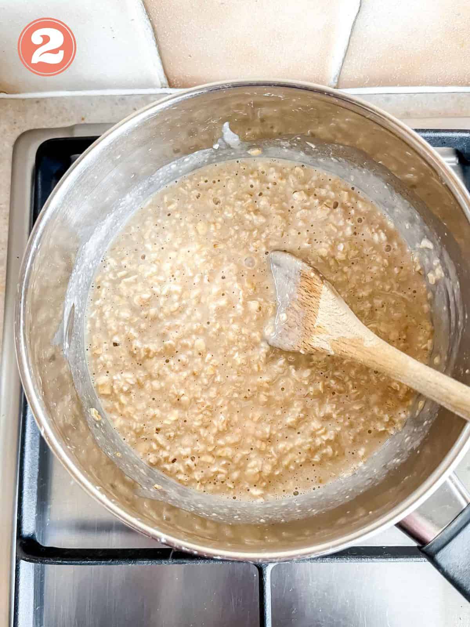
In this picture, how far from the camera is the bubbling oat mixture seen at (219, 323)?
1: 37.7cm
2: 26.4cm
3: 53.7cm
1
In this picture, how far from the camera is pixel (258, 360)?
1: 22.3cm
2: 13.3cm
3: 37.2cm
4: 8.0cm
3
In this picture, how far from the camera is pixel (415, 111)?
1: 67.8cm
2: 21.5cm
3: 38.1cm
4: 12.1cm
3
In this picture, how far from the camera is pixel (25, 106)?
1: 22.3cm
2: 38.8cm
2
